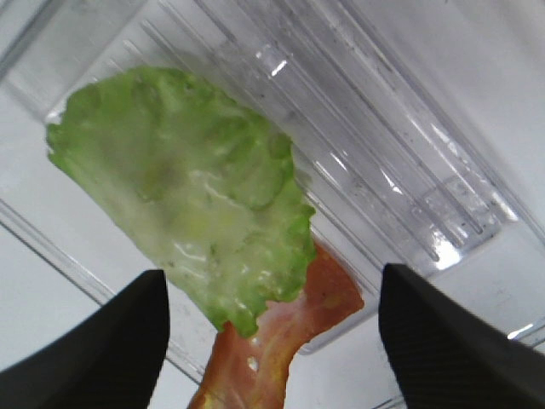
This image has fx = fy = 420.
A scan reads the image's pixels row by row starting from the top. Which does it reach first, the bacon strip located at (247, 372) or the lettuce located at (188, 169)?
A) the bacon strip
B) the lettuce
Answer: B
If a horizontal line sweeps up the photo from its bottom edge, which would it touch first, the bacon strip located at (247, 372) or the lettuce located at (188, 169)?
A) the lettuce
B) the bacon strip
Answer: B
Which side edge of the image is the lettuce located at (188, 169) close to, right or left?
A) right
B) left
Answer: B
